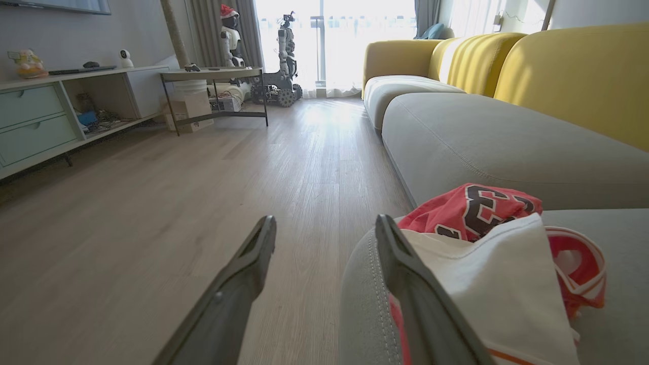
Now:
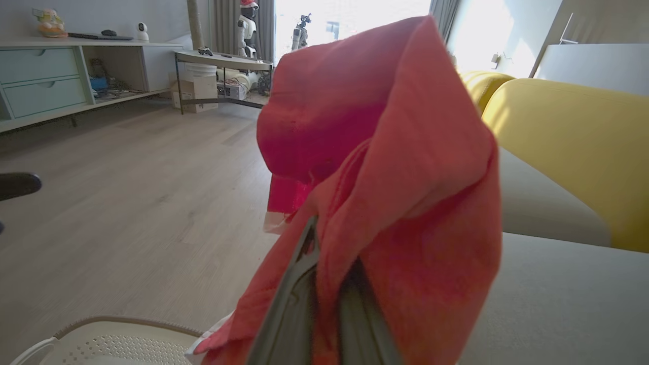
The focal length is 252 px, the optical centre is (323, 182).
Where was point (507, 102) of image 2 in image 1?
[527, 60]
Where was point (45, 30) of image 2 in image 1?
[24, 71]
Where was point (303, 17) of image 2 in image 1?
[286, 16]
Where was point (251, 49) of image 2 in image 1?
[239, 59]
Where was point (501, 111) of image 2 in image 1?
[521, 72]
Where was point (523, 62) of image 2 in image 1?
[531, 19]
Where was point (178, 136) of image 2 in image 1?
[176, 158]
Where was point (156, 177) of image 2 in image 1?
[158, 205]
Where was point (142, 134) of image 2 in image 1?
[140, 162]
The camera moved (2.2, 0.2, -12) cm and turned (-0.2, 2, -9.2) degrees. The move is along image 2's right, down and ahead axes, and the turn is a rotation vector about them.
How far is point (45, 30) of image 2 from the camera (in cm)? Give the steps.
Match in image 1: (24, 71)
Lens distortion: too large to triangulate
Depth by eye ≈ 138.0 cm
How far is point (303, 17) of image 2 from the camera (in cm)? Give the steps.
Match in image 1: (286, 16)
Lens distortion: small
Corrected for the turn = (286, 16) rotated by (0.2, -2, 9.2) degrees = (304, 10)
Disparity in y = 10 − 17 = -7 px, too small to triangulate
Depth by eye ≈ 299.9 cm
